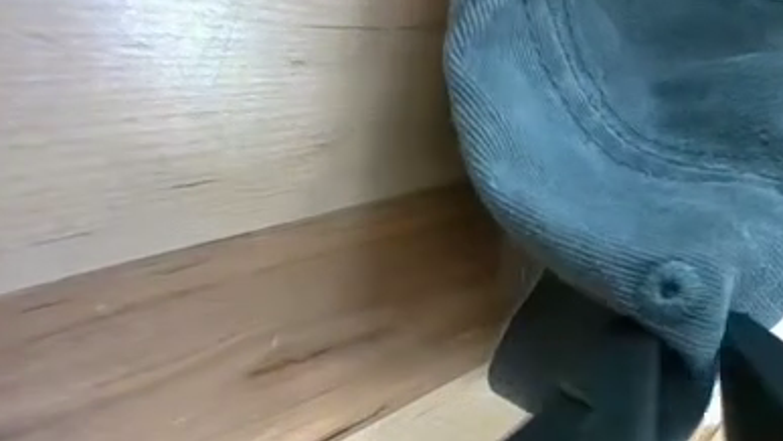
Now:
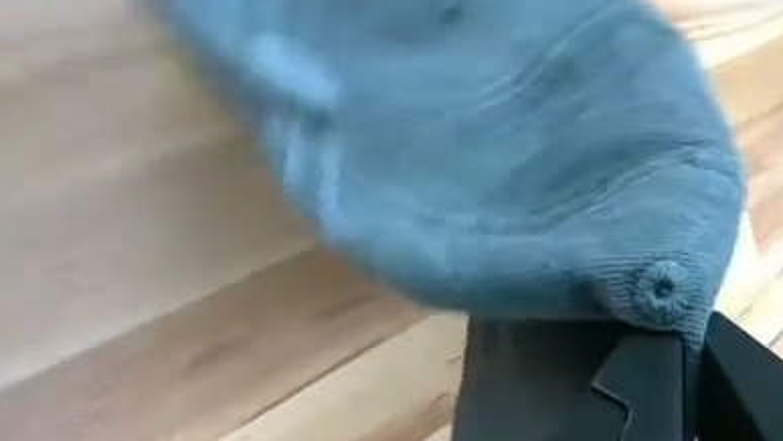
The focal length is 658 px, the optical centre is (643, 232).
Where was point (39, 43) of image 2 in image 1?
out of view
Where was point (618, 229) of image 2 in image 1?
moved
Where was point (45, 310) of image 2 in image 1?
out of view
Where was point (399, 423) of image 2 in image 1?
out of view
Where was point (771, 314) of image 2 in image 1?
hidden
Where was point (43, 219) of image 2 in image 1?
out of view
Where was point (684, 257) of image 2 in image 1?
moved
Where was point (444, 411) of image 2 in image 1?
out of view
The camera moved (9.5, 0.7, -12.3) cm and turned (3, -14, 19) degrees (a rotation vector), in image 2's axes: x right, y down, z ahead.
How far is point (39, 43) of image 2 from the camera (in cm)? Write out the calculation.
Same point in image 1: out of view, so can't triangulate
Depth: about 17.8 cm
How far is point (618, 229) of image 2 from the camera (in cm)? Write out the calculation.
Same point in image 1: it moved, so can't triangulate
Depth: about 10.4 cm
